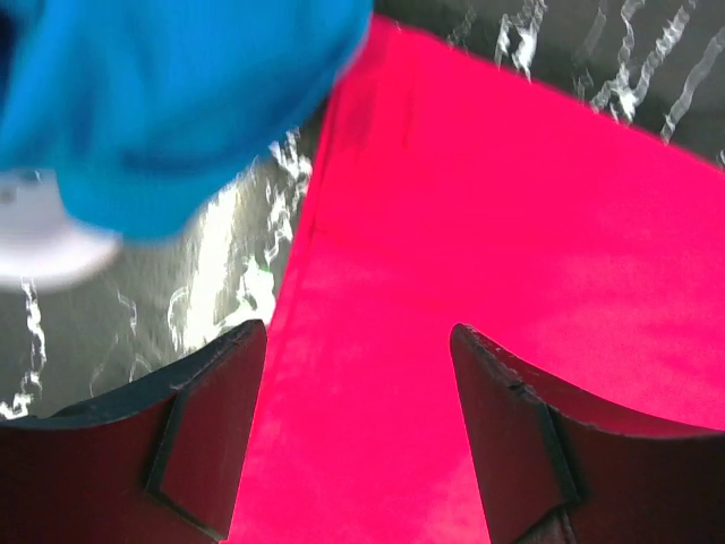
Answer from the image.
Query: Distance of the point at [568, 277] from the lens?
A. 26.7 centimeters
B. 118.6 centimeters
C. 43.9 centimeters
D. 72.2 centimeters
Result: A. 26.7 centimeters
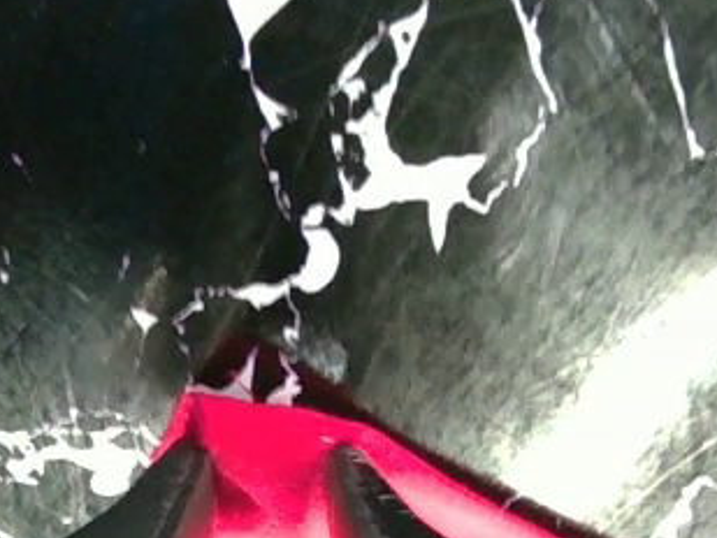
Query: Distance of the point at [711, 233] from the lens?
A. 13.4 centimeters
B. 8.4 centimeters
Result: A. 13.4 centimeters
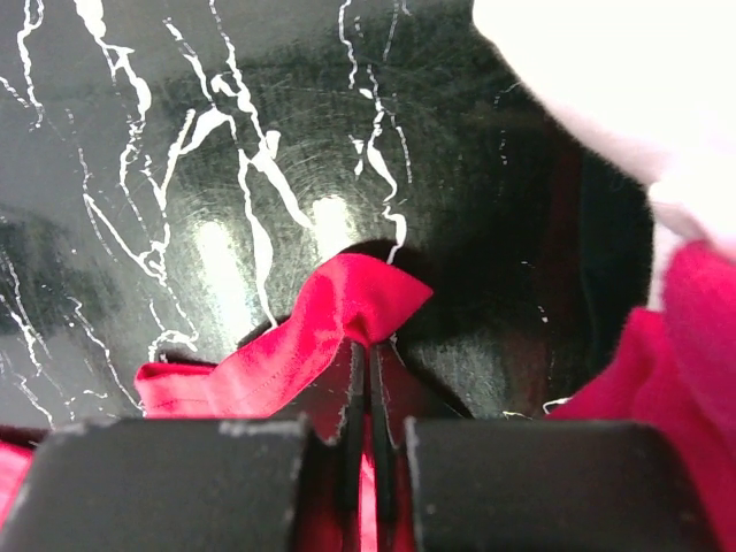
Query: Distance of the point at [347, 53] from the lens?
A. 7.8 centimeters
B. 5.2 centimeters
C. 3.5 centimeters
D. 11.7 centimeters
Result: D. 11.7 centimeters
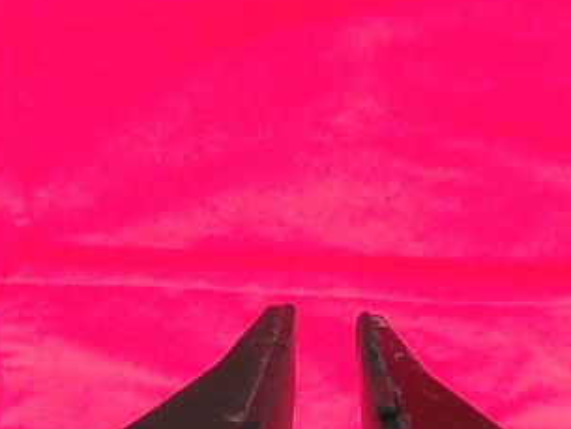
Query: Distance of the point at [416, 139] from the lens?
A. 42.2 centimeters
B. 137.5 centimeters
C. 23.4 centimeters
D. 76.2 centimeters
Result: C. 23.4 centimeters
